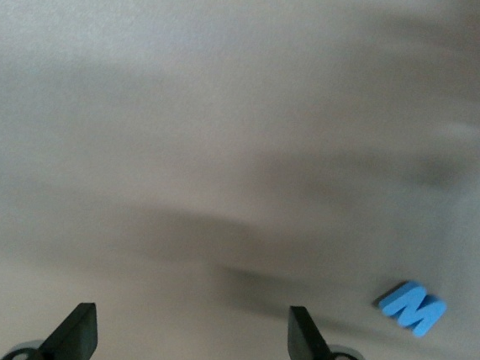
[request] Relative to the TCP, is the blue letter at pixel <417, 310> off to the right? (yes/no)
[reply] yes
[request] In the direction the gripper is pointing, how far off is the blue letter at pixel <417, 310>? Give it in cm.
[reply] 6.4
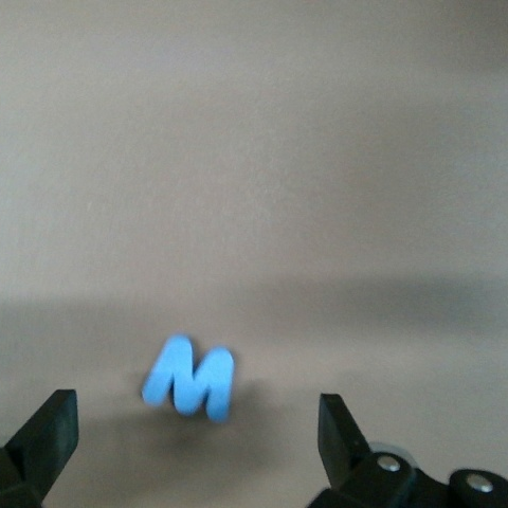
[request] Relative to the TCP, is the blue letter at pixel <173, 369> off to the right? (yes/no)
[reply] no
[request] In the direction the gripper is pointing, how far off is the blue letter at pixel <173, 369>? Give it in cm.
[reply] 1.7
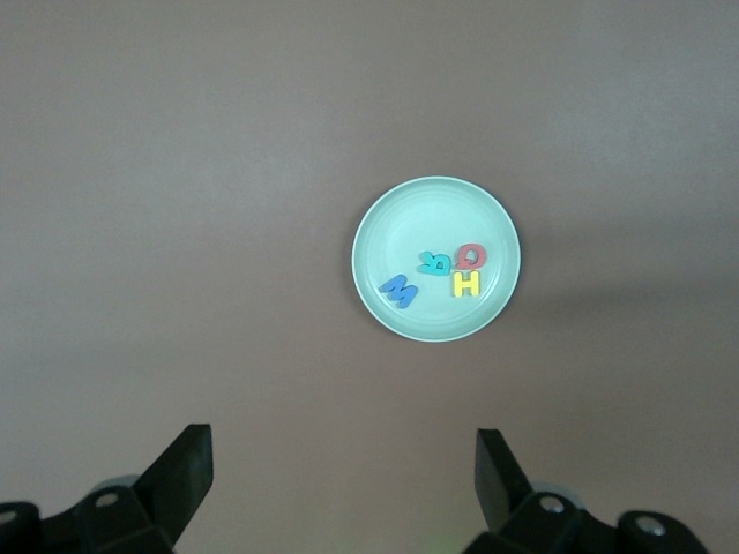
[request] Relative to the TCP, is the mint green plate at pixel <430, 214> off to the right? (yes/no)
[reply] yes
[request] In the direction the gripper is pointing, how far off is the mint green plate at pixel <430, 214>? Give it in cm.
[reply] 38.9
